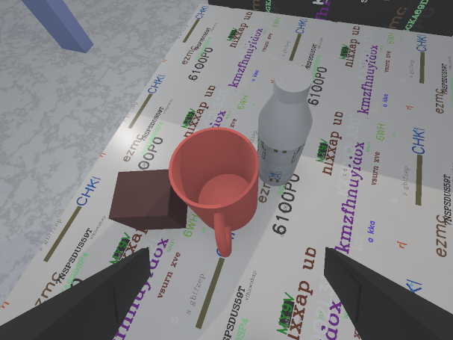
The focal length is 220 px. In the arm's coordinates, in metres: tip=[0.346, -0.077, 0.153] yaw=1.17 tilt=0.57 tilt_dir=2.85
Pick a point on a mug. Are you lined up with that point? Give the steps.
Mug: at (217, 180)
Where the gripper would land: (246, 268)
Offset right in the picture ≈ -0.040 m
Offset up in the picture ≈ 0.119 m
Picture right, in the arm's axes = (cos(yaw), sin(yaw)) = (cos(1.17), sin(1.17)) = (0.390, 0.921)
Picture up, in the arm's axes = (-sin(yaw), cos(yaw)) = (-0.921, 0.390)
Move = offset right * picture right + offset up * picture up = -0.040 * (0.390, 0.921) + 0.119 * (-0.921, 0.390) = (-0.125, 0.010) m
Target = tip + move = (0.346, -0.077) + (-0.125, 0.010) = (0.221, -0.067) m
Distance to move = sqrt((-0.125)^2 + 0.010^2) = 0.125 m
Lined up (within 0.02 m)? 0.125 >= 0.02, so no
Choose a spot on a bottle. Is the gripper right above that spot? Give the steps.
Bottle: at (284, 125)
Where the gripper would land: (246, 268)
Offset right in the picture ≈ 0.041 m
Offset up in the picture ≈ 0.116 m
Picture right, in the arm's axes = (cos(yaw), sin(yaw)) = (cos(1.17), sin(1.17)) = (0.390, 0.921)
Picture up, in the arm's axes = (-sin(yaw), cos(yaw)) = (-0.921, 0.390)
Move = offset right * picture right + offset up * picture up = 0.041 * (0.390, 0.921) + 0.116 * (-0.921, 0.390) = (-0.091, 0.083) m
Target = tip + move = (0.346, -0.077) + (-0.091, 0.083) = (0.255, 0.006) m
Distance to move = sqrt((-0.091)^2 + 0.083^2) = 0.123 m
Lined up (within 0.02 m)? 0.123 >= 0.02, so no
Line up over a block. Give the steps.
Block: at (147, 201)
Where the gripper would land: (246, 268)
Offset right in the picture ≈ -0.107 m
Offset up in the picture ≈ 0.068 m
Picture right, in the arm's axes = (cos(yaw), sin(yaw)) = (cos(1.17), sin(1.17)) = (0.390, 0.921)
Picture up, in the arm's axes = (-sin(yaw), cos(yaw)) = (-0.921, 0.390)
Move = offset right * picture right + offset up * picture up = -0.107 * (0.390, 0.921) + 0.068 * (-0.921, 0.390) = (-0.104, -0.072) m
Target = tip + move = (0.346, -0.077) + (-0.104, -0.072) = (0.242, -0.149) m
Distance to move = sqrt((-0.104)^2 + (-0.072)^2) = 0.126 m
Already lined up (within 0.02 m)? 0.126 >= 0.02, so no
